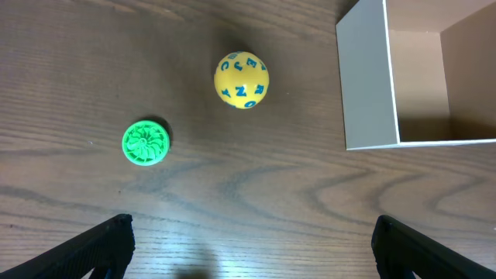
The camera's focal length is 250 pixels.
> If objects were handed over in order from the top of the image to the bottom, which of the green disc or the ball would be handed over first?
the ball
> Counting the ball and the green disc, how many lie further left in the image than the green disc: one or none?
none
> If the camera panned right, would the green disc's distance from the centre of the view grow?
yes
